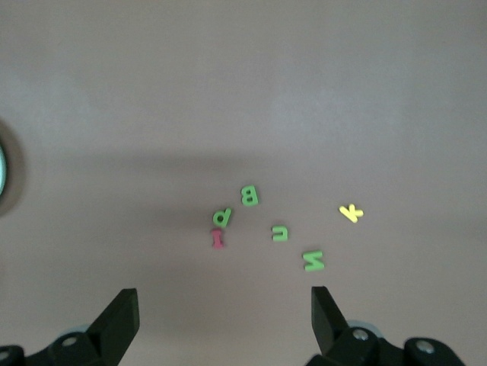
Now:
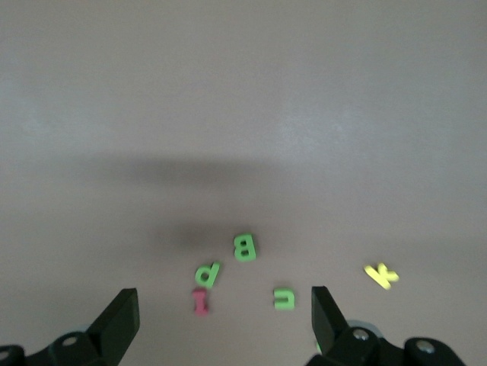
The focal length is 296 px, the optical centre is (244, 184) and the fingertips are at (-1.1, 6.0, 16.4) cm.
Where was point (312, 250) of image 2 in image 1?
[300, 196]
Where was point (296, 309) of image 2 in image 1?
[288, 240]
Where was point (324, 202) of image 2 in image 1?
[308, 160]
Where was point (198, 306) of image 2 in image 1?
[216, 242]
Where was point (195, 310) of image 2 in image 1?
[214, 245]
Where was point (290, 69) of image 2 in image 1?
[279, 59]
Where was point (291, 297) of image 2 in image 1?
[284, 232]
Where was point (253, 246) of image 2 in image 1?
[255, 194]
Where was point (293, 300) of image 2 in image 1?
[286, 234]
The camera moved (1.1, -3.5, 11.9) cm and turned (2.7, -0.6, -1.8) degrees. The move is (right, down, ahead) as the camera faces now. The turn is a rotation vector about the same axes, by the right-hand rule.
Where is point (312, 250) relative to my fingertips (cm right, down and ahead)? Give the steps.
Same point in image 1: (300, 196)
Lens distortion: small
Corrected for the turn = (300, 196) rotated by (-2.7, 0.6, 1.8) degrees = (303, 212)
Disparity in y = 212 − 250 = -38 px
Pixels from centre = 212 − 184 = 28 px
Depth = (focal length × move down − pixels from centre × move ahead) ÷ disparity = (296 × (-3.5) − 28 × 11.9) ÷ (-38) = (-1036 − 333.2) ÷ (-38) = -1369.2 ÷ (-38) = 36.0 cm
Right of the camera = (x − centre x) × depth ÷ focal length = (312 − 244) × 36.0 ÷ 296 = 8.3 cm
Down from the camera = (y − centre y) × depth ÷ focal length = (250 − 184) × 36.0 ÷ 296 = 8.0 cm
Offset = (right, down, depth) − fingertips = (8.3, 8.0, 36.0) − (-1.1, 6.0, 16.4) = (9.4, 2.0, 19.6) cm
Between the fingers? no
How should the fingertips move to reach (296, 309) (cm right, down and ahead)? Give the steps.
Same point in image 1: (288, 240)
Lens distortion: small
Corrected for the turn = (288, 240) rotated by (-2.7, 0.6, 1.8) degrees = (290, 256)
Disparity in y = 256 − 309 = -53 px
Pixels from centre = 256 − 184 = 72 px
Depth = (focal length × move down − pixels from centre × move ahead) ÷ disparity = (296 × (-3.5) − 72 × 11.9) ÷ (-53) = (-1036 − 856.8) ÷ (-53) = -1892.8 ÷ (-53) = 35.7 cm
Right of the camera = (x − centre x) × depth ÷ focal length = (296 − 244) × 35.7 ÷ 296 = 6.3 cm
Down from the camera = (y − centre y) × depth ÷ focal length = (309 − 184) × 35.7 ÷ 296 = 15.1 cm
Offset = (right, down, depth) − fingertips = (6.3, 15.1, 35.7) − (-1.1, 6.0, 16.4) = (7.4, 9.1, 19.3) cm
Between the fingers? no
